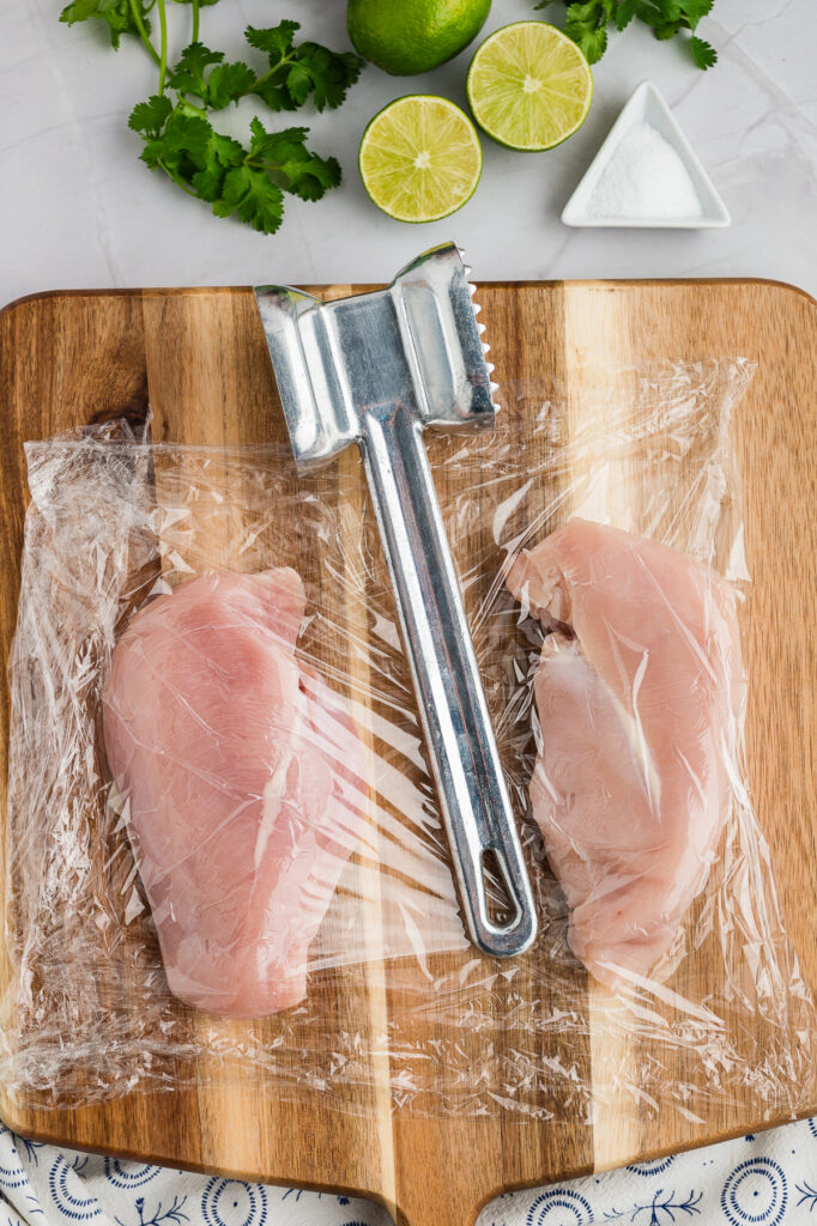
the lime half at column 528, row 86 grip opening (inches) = 1.8
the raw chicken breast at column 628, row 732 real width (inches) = 2.6
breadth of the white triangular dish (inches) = 2.2
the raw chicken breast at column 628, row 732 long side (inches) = 5.9
